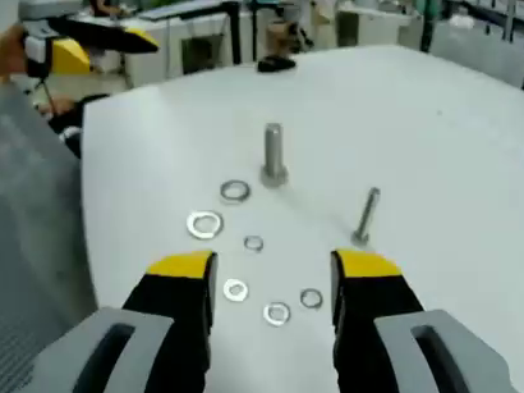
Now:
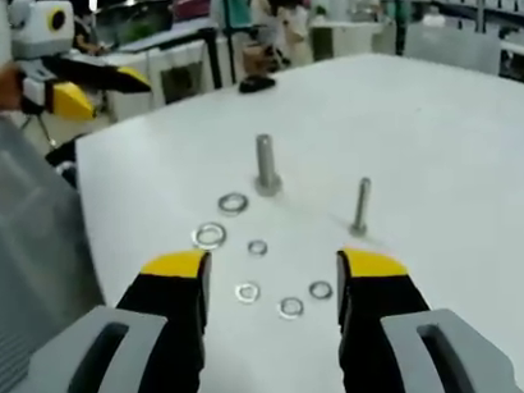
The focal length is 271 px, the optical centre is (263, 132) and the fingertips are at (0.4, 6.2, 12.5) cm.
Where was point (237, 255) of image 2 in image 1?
[232, 248]
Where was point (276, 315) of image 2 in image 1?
[263, 318]
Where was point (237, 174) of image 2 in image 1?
[242, 160]
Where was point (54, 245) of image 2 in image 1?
[51, 215]
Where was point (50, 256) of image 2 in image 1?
[46, 228]
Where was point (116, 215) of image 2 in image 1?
[116, 191]
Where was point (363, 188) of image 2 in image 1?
[371, 198]
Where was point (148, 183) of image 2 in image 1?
[152, 159]
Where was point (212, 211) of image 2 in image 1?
[212, 198]
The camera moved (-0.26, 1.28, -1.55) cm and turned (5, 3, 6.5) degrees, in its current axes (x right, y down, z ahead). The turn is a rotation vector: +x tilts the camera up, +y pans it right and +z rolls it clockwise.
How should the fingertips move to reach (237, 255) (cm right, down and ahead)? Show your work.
Match in image 1: (232, 248)
Lens distortion: small
With the camera's turn undone = (232, 248) rotated by (-5, -3, -6.5) degrees = (231, 282)
Parallax in y = 282 - 255 = 27 px
Pixels from centre = 282 - 132 = 150 px
Depth = (focal length * move down - pixels from centre * move ahead) / parallax = (271 * 1.28 - 150 * (-1.55)) / 27 = (346.88 - (-232.5)) / 27 = 579.38 / 27 = 21.5 cm
Right of the camera ≈ -2.3 cm
Down from the camera ≈ 10.4 cm
From the fingertips = (right, down, depth) - fingertips = (-2.3, 10.4, 21.5) - (0.4, 6.2, 12.5) = (-2.7, 4.2, 9.0) cm
Between the fingers? no
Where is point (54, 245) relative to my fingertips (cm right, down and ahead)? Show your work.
Match in image 1: (51, 215)
Lens distortion: noticeable, but triangulation still works here
With the camera's turn undone = (51, 215) rotated by (-5, -3, -6.5) degrees = (32, 273)
Parallax in y = 273 - 245 = 28 px
Pixels from centre = 273 - 132 = 141 px
Depth = (focal length * move down - pixels from centre * move ahead) / parallax = (271 * 1.28 - 141 * (-1.55)) / 28 = (346.88 - (-218.55)) / 28 = 565.43 / 28 = 20.2 cm
Right of the camera ≈ -22.0 cm
Down from the camera ≈ 11.7 cm
From the fingertips = (right, down, depth) - fingertips = (-22.0, 11.7, 20.2) - (0.4, 6.2, 12.5) = (-22.4, 5.5, 7.7) cm
Between the fingers? no
